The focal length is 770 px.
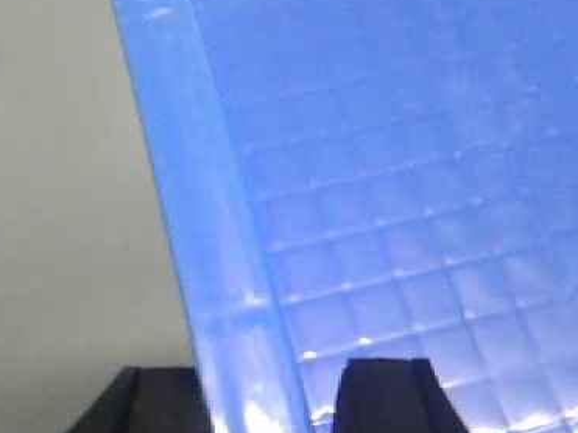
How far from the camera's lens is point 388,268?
293 millimetres

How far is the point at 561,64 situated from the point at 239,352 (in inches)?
10.48

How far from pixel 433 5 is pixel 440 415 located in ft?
0.901

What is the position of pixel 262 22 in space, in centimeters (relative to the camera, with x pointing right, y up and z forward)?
(-1.2, 8.6, 33.6)

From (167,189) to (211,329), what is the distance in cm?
2.6

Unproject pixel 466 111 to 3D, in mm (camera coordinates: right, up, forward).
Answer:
(74, 44, 324)

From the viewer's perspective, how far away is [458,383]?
11.15 inches

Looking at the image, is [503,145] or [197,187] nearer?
[197,187]

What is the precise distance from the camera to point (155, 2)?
0.465ft

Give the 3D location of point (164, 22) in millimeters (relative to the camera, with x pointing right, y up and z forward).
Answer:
(-23, 36, 139)

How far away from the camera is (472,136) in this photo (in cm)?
31.9

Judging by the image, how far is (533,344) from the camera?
28.8cm

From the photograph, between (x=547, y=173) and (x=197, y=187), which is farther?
(x=547, y=173)

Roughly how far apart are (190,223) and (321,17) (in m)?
0.233

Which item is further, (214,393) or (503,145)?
(503,145)

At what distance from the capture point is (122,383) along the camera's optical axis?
0.358 feet

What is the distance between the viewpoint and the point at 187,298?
0.122 m

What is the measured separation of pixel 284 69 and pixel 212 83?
0.642ft

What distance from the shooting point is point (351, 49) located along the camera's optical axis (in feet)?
1.088

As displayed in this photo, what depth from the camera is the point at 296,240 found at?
0.299 metres

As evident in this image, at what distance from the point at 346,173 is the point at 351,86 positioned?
1.60 inches
